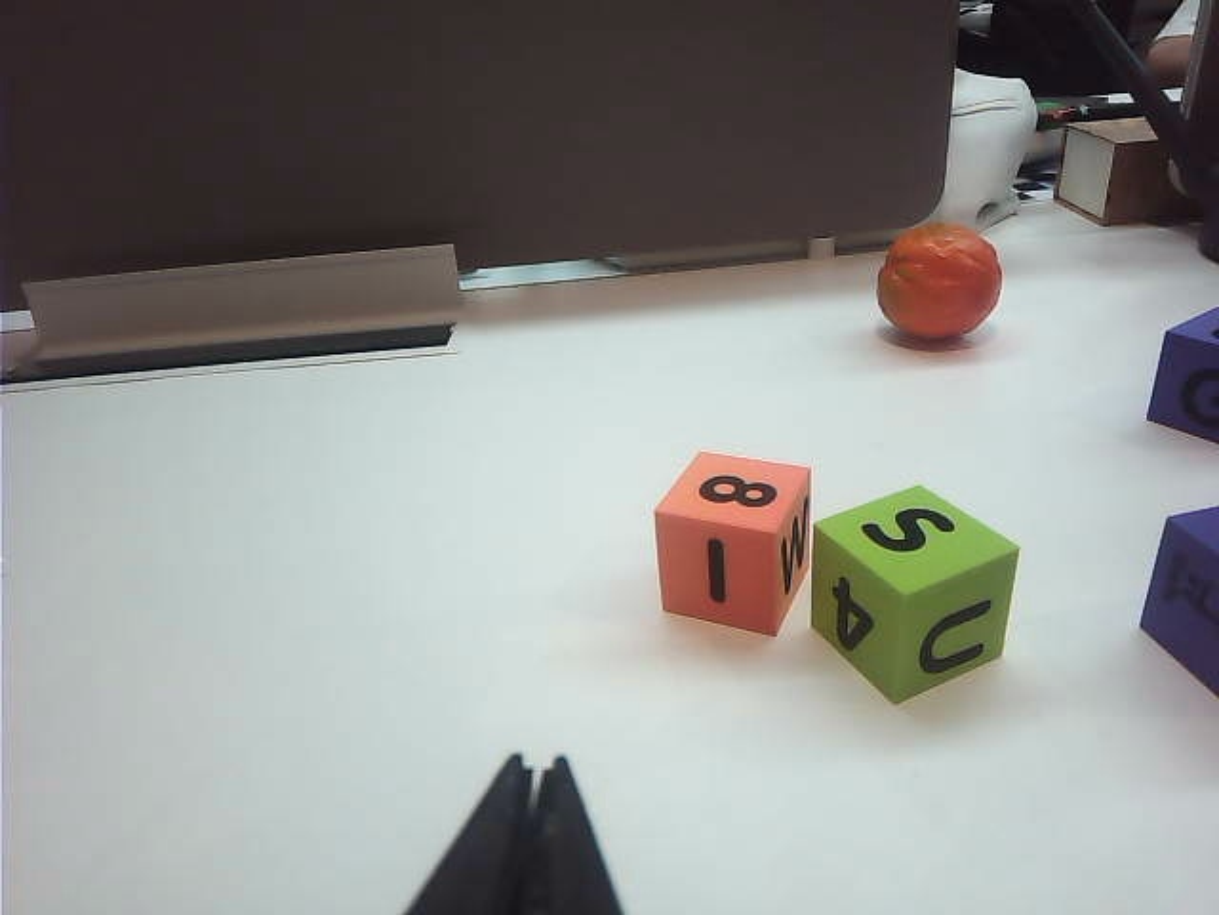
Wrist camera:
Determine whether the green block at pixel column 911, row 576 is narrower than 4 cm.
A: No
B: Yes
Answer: A
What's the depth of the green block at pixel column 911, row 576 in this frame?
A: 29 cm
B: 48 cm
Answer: A
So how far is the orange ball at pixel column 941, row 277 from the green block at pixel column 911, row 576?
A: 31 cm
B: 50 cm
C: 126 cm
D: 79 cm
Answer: A
